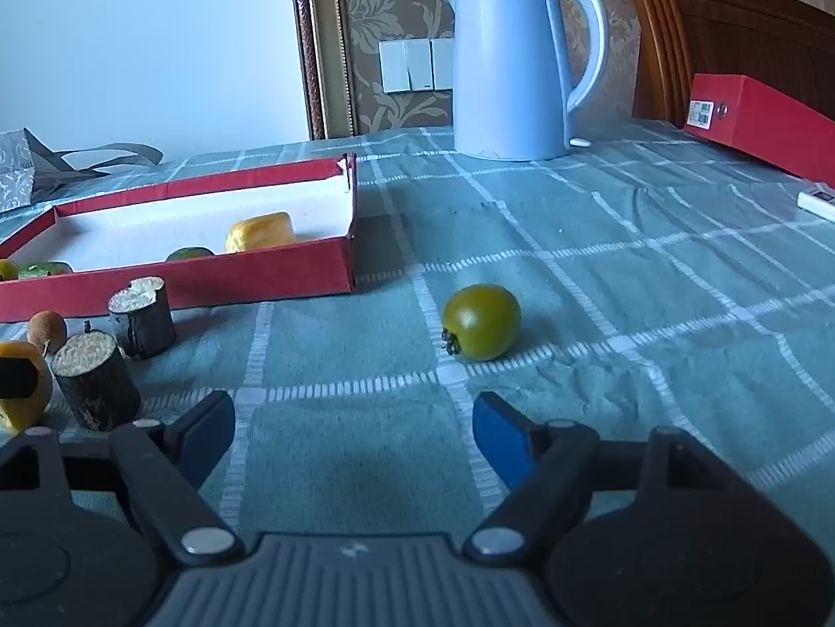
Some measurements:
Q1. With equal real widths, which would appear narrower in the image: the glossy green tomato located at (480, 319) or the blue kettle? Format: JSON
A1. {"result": "the blue kettle"}

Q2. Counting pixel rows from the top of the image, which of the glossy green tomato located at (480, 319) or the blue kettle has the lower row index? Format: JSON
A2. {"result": "the blue kettle"}

